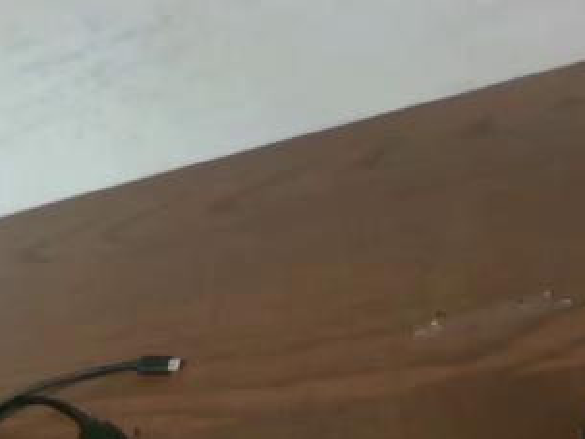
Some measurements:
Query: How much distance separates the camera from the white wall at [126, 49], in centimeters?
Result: 58.1 centimeters
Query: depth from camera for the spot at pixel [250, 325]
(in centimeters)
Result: 39.4 centimeters
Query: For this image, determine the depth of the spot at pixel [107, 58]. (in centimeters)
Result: 58.6 centimeters
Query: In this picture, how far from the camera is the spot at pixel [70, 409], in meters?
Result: 0.372 meters
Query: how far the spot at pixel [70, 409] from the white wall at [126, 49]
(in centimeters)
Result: 34.6 centimeters
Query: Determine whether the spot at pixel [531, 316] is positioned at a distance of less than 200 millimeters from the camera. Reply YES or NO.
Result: NO
